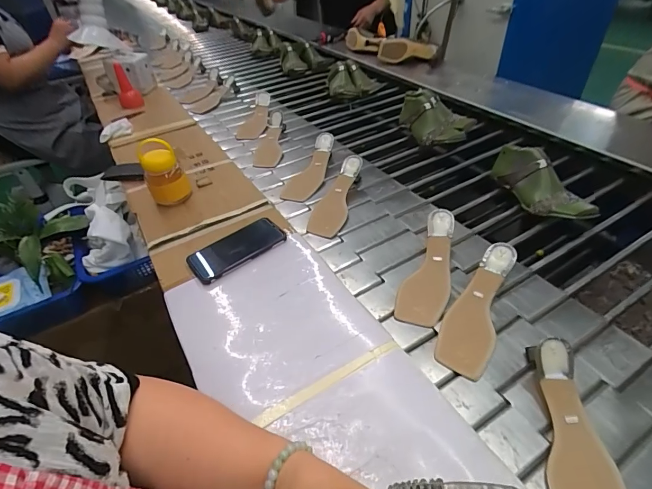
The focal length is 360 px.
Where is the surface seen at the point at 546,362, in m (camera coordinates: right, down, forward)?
(0.280, 0.149, 0.461)

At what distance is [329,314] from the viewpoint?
1.744 feet

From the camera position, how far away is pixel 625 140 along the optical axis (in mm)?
1081

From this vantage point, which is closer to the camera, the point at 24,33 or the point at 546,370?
the point at 546,370

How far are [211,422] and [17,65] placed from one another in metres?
1.55

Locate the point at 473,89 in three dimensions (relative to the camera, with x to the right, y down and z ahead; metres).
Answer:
(0.482, -0.507, 1.188)

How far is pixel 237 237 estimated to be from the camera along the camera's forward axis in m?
0.65

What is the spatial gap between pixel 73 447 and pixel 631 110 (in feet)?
4.74

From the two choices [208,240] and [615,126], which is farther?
[615,126]

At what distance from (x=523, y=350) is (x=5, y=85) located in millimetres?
1719

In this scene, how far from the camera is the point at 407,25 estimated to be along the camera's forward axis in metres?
2.12

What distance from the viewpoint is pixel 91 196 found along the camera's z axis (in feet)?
3.18

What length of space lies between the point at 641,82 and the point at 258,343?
4.196 feet

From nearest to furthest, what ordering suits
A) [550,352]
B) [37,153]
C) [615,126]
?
1. [550,352]
2. [615,126]
3. [37,153]

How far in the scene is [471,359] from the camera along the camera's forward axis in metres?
0.51

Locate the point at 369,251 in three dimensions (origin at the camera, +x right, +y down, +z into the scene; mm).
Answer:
(82, 13, 685)

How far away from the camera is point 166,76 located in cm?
149.9

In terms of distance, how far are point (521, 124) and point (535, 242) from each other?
12.56 inches

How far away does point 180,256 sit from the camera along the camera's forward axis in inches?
25.05

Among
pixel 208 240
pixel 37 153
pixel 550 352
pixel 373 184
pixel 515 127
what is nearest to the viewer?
pixel 550 352

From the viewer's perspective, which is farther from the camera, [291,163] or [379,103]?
[379,103]

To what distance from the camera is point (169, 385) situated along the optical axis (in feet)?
1.17

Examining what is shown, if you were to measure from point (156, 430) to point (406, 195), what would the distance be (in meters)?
0.66
